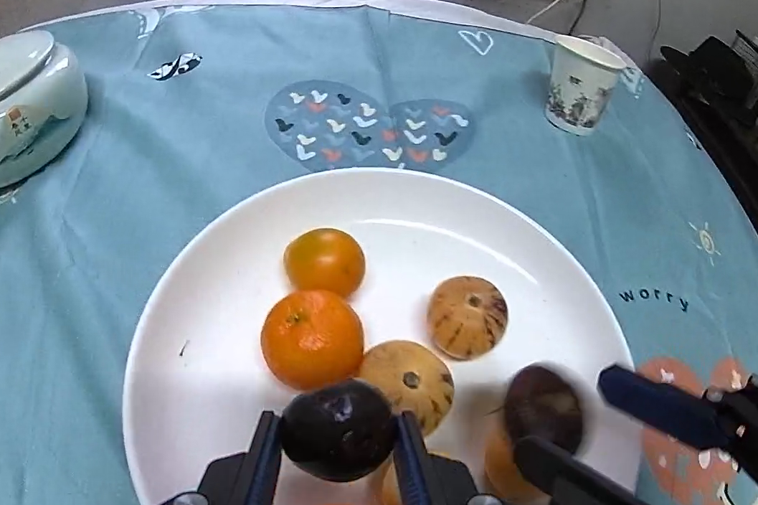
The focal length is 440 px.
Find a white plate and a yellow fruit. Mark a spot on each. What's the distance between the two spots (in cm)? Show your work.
White plate: at (197, 381), depth ≈ 20.2 cm
Yellow fruit: at (404, 371), depth ≈ 18.4 cm
Gap across the image ≈ 9.6 cm
Depth gap = 20.2 − 18.4 = 1.8 cm
Distance = √(gap across the image² + depth gap²) = √(9.6² + 1.8²) = 9.8 cm
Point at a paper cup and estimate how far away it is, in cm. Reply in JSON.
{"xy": [584, 77], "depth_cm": 29.9}
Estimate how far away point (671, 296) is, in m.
0.267
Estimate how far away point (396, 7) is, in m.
0.418
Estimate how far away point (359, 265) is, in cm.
21.5
